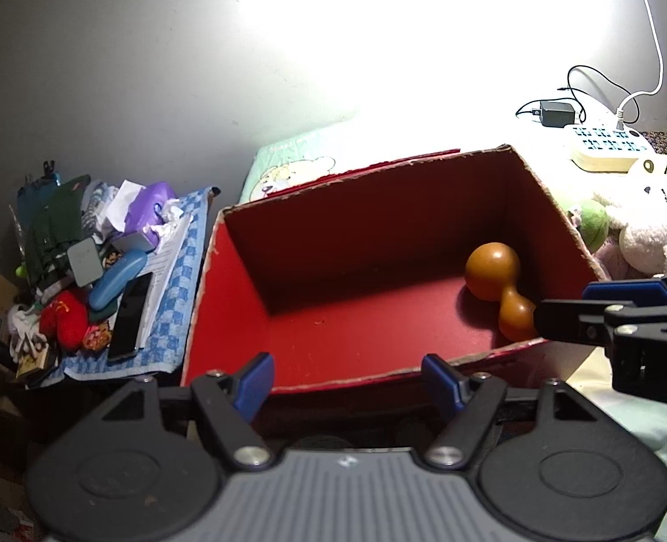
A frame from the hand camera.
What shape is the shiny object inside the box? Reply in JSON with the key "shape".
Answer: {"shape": "two rounded bulbs joined by a narrow waist"}
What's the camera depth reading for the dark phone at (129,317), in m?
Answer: 0.483 metres
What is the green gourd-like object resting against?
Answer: It's orange-brown, not green; it's against the box's side.
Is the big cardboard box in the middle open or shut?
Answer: Open
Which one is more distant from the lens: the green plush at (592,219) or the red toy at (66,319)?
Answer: the red toy
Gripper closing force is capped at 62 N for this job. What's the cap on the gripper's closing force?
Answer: 62 N
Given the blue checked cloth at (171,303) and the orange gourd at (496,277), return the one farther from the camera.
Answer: the blue checked cloth
